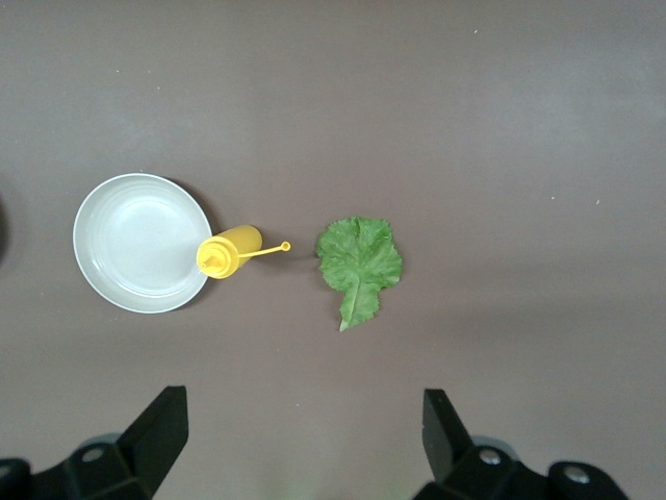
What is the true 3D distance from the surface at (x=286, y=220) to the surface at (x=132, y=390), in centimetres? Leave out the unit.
36.5
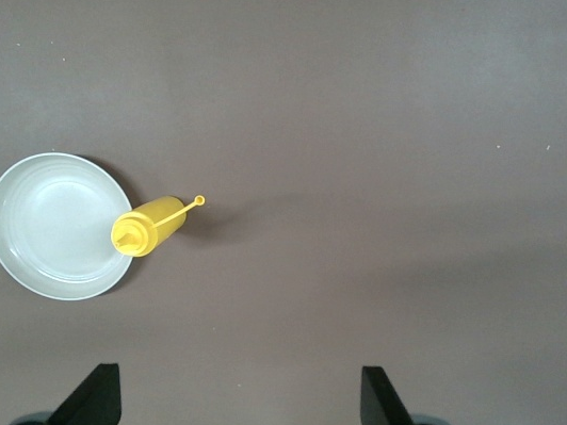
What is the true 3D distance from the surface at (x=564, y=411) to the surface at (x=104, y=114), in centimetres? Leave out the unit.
78.0
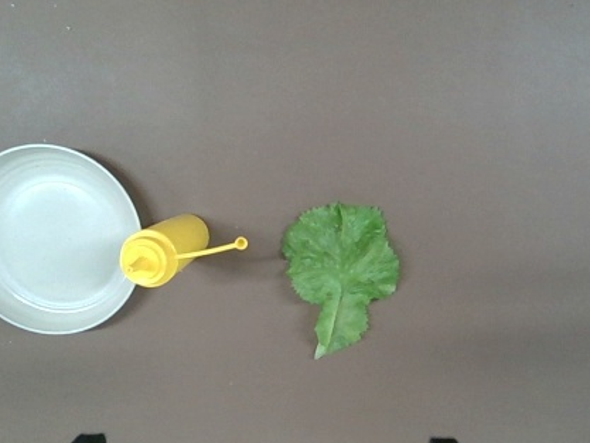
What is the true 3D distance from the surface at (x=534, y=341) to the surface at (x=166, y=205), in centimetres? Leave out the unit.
42.5
